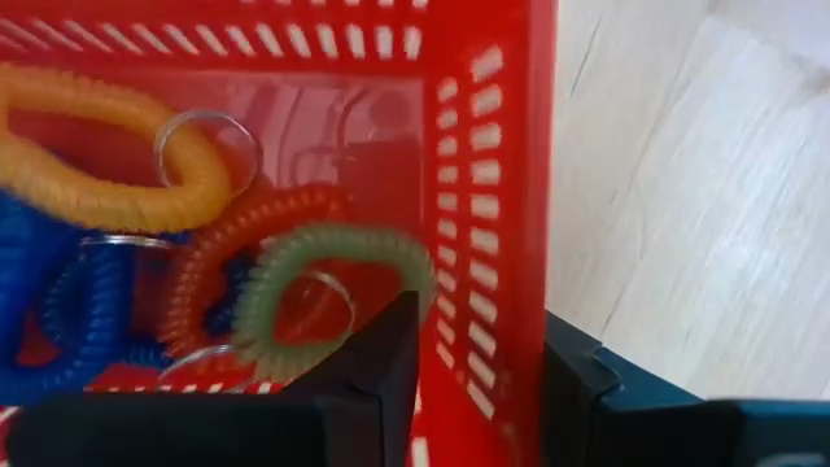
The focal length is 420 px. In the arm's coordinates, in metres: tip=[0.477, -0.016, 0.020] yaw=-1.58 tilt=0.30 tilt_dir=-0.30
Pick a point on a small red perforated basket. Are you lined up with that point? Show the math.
Small red perforated basket: at (486, 195)
Going straight down, the gripper lands at: (457, 310)
Gap right in the image ~ 0.004 m
Gap up in the image ~ 0.029 m
Image right, in the arm's axes = (cos(yaw), sin(yaw)) = (cos(-1.58), sin(-1.58)) = (-0.009, -1.000)
Image up, in the arm's axes = (-sin(yaw), cos(yaw)) = (1.000, -0.009)
Move = gap right * image right + gap up * image up = 0.004 * (-0.009, -1.000) + 0.029 * (1.000, -0.009) = (0.029, -0.004) m
Target = tip + move = (0.477, -0.016) + (0.029, -0.004) = (0.506, -0.020) m
Distance to move = sqrt(0.029**2 + (-0.004)**2) = 0.029 m
Lined up (within 0.02 m)? 0.029 >= 0.02, so no
